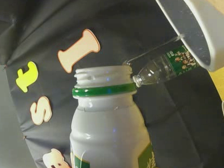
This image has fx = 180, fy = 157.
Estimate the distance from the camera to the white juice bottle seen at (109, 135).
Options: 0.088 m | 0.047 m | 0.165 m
0.088 m
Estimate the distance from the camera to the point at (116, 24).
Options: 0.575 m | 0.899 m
0.899 m
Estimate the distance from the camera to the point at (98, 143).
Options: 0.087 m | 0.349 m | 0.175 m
0.087 m
